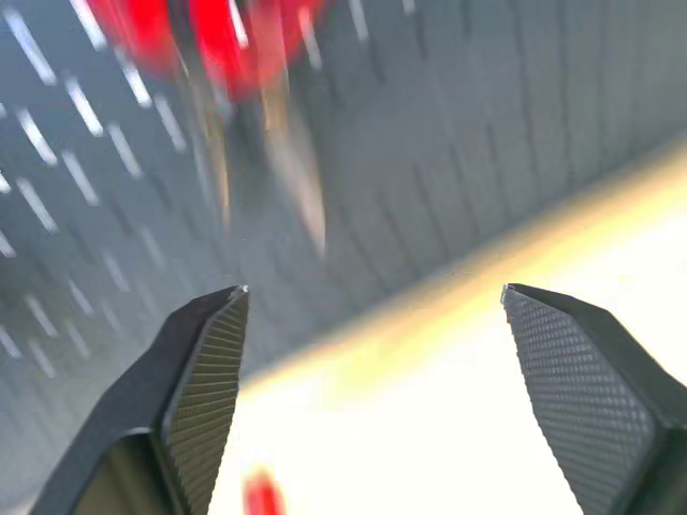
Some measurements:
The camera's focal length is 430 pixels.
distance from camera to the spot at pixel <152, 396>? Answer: 6.2 centimeters
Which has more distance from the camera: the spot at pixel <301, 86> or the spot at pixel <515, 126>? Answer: the spot at pixel <515, 126>
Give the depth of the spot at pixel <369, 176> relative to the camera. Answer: 22.8 centimeters
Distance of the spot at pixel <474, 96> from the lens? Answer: 21.5 centimeters
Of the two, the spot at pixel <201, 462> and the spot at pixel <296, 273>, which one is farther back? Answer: the spot at pixel <296, 273>
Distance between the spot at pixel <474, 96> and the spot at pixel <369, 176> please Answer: 6.7 centimeters
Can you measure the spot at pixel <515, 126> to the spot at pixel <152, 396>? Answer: 23.4 centimeters
